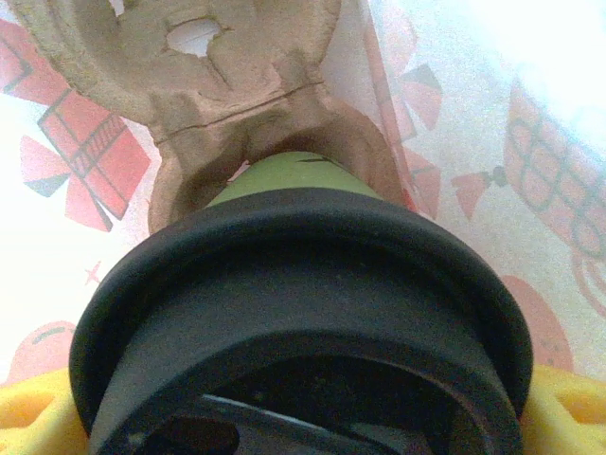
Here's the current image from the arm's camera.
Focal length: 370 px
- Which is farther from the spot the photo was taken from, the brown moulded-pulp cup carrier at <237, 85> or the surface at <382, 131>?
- The surface at <382, 131>
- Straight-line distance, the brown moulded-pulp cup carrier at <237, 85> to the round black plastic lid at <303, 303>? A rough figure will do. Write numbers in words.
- One hundred ten millimetres
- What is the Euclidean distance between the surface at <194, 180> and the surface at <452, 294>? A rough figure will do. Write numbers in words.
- One hundred four millimetres
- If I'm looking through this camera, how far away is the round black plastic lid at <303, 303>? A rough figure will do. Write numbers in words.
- Fifty-two millimetres
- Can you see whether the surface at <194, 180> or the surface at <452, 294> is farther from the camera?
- The surface at <194, 180>
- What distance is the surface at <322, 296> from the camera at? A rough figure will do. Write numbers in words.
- Fifty-three millimetres
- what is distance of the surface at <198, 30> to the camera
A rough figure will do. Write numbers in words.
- One hundred fifty-four millimetres
